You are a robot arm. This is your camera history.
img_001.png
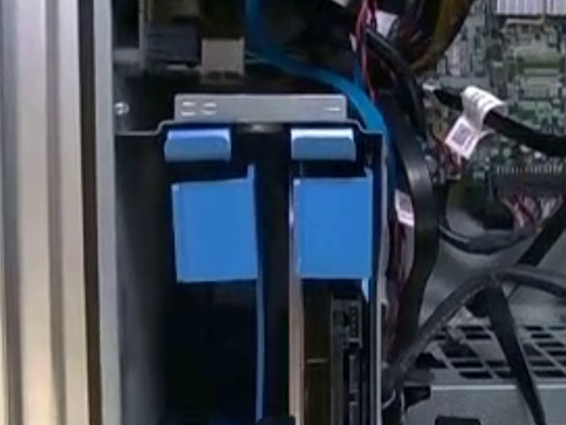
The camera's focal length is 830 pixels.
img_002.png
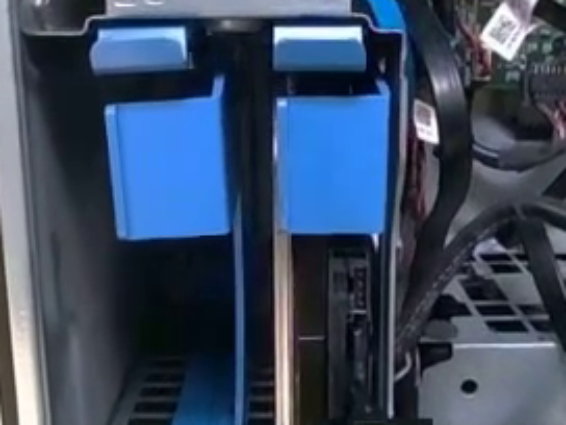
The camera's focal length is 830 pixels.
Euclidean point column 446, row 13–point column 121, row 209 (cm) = 9.9
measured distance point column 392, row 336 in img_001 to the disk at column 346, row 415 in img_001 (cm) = 4.6
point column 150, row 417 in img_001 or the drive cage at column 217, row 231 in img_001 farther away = point column 150, row 417 in img_001
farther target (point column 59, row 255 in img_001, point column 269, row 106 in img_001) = point column 59, row 255 in img_001
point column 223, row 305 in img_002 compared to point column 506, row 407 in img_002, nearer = point column 506, row 407 in img_002
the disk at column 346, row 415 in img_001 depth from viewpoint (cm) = 22.4
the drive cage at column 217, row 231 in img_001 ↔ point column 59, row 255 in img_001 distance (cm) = 17.6
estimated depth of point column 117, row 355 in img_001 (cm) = 20.3
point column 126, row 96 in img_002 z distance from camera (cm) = 15.3
